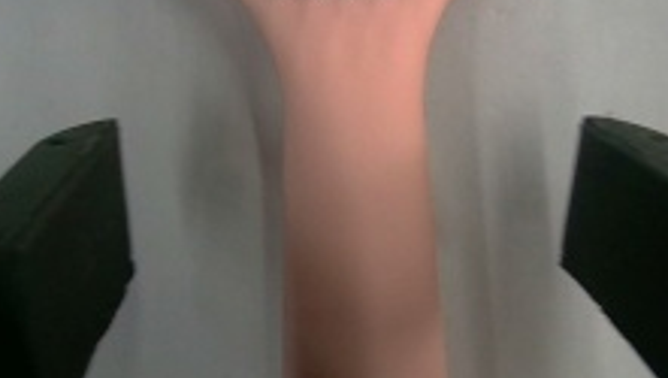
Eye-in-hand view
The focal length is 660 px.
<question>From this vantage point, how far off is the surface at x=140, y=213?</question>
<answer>~120 mm</answer>
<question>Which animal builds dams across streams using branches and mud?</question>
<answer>The beaver</answer>
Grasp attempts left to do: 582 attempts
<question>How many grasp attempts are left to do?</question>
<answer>582 attempts</answer>
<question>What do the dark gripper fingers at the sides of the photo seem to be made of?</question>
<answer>Plastic or rubber</answer>
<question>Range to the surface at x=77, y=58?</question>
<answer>~117 mm</answer>
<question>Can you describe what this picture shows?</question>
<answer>A blurry close-up of a smooth pinkish object that looks like a handle, against a grey background, with a black gripper finger on each side.</answer>
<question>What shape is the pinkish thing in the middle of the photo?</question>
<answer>A long strip, flaring at the top</answer>
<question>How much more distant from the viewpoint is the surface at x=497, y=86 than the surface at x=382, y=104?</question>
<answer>~30 mm</answer>
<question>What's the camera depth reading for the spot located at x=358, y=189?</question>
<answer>~87 mm</answer>
